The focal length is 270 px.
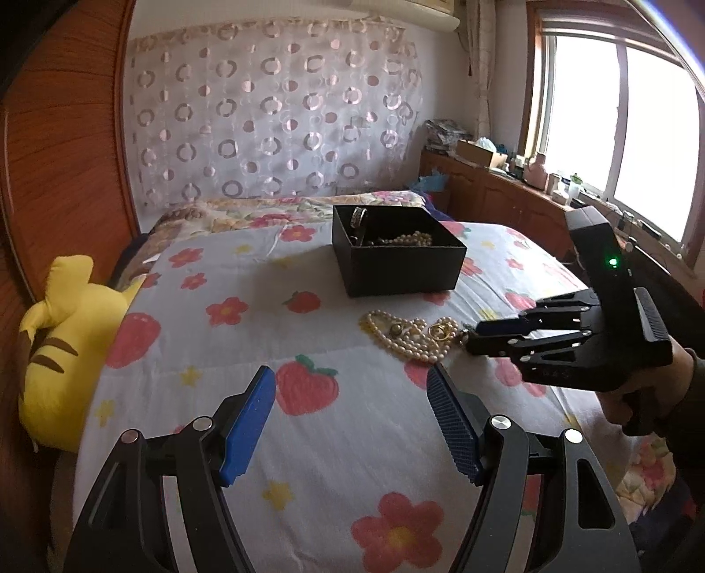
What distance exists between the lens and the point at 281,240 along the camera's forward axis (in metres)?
0.38

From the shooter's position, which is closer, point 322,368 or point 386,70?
point 322,368

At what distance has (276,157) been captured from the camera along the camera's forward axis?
177.6cm

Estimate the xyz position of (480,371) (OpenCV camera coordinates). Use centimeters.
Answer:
(11.0, 6.2, 21.0)

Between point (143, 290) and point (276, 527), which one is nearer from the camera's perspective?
point (276, 527)

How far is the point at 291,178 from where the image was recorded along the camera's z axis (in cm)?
191.9

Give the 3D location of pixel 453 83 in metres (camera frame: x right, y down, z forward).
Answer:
(0.890, -1.903, 1.700)

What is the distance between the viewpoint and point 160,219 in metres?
1.07

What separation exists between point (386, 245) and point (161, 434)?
12.34 inches

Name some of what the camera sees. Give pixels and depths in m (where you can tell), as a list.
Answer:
- pearl necklace [408, 337]
- black open jewelry box [399, 260]: 0.260 m
- wooden headboard [57, 176]
- yellow striped plush toy [62, 344]

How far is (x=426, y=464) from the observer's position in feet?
0.48

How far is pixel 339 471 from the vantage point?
0.467ft

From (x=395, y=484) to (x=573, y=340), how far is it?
6.11 inches

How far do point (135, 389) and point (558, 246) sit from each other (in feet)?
5.36

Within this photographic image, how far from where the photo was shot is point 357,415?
0.18 metres

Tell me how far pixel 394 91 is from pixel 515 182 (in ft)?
3.88

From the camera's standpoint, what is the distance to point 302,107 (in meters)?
1.59
